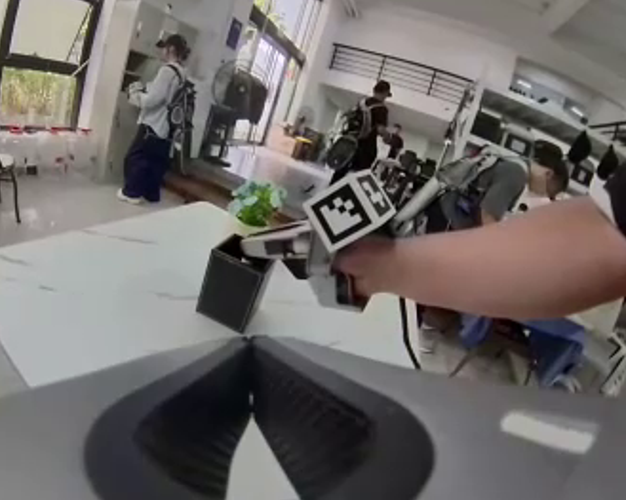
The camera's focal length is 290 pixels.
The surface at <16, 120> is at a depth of 1.60 meters.
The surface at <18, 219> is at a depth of 1.27 meters.
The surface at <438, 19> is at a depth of 3.72 meters.
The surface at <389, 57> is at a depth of 4.12 meters.
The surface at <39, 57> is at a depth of 1.50 meters.
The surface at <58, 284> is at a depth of 0.33 meters.
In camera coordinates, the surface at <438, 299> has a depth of 0.33 meters.
